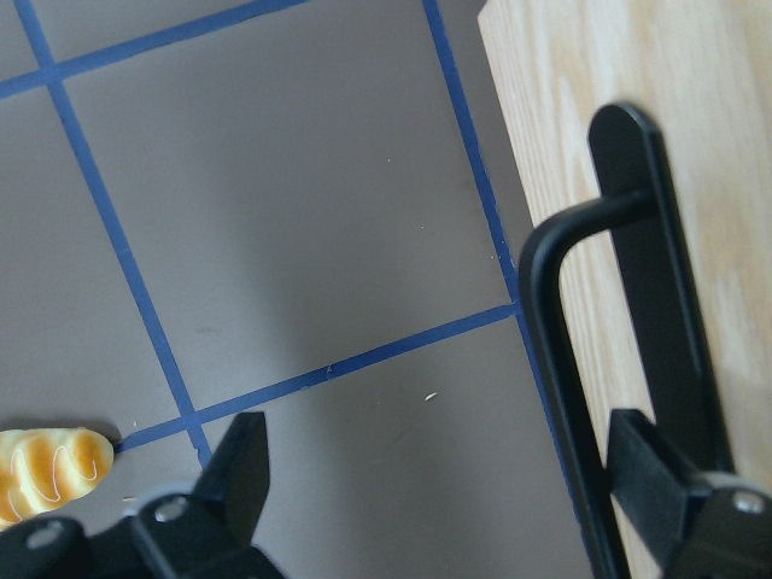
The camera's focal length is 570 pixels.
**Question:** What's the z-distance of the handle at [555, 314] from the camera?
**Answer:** 14.0 cm.

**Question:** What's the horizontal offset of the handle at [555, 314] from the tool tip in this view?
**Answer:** 2.8 cm to the right.

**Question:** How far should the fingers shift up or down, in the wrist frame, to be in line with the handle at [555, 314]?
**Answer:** 3.5 cm up.

